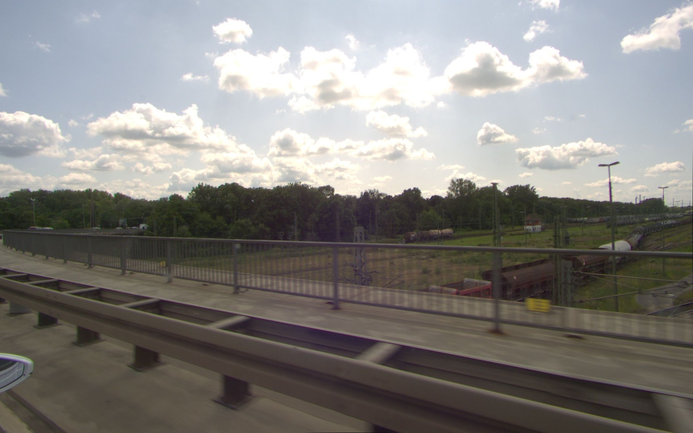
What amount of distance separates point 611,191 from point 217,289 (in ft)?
81.6

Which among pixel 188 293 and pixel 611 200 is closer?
pixel 188 293

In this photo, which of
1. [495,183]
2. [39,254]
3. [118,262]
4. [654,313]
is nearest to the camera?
[118,262]

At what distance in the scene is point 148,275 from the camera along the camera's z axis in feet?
29.9

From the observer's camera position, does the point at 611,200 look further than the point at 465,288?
No

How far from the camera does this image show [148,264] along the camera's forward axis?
8.68 metres

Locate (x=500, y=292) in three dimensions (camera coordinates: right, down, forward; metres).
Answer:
(15.00, 6.50, 34.65)

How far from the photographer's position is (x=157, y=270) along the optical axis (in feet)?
27.8

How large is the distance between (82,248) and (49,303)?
8.77m

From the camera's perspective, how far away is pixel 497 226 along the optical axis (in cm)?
5372

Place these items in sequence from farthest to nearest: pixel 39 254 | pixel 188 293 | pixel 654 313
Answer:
pixel 654 313, pixel 39 254, pixel 188 293

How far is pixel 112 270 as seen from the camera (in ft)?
33.5

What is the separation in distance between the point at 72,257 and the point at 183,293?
26.2ft

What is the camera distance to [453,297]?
1181 inches

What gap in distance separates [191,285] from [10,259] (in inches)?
445

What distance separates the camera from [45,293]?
402 cm

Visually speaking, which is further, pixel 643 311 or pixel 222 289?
pixel 643 311

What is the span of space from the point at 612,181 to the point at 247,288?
2468 centimetres

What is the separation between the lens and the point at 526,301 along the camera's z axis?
40.9 m

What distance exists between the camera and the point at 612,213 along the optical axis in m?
22.3

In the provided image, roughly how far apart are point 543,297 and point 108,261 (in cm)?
4439

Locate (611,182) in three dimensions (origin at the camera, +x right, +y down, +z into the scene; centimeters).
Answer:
(1677, -247, 2242)

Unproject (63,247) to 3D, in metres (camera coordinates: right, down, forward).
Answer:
(-9.95, 0.82, 12.46)
